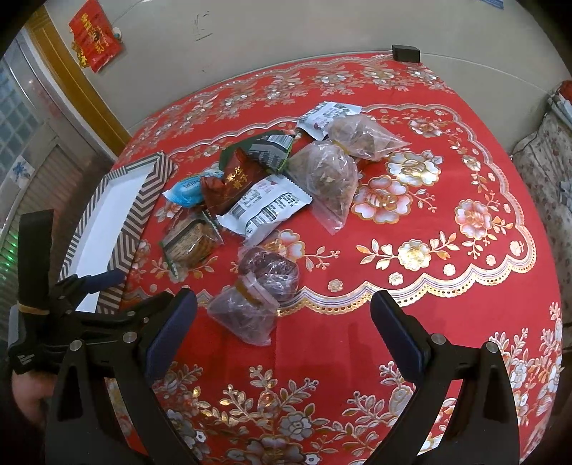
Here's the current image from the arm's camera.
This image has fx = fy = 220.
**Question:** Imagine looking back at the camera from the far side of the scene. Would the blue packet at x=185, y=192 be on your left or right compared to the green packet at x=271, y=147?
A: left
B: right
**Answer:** B

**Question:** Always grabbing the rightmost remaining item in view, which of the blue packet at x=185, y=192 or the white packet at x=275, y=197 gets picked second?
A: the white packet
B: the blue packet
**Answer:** B

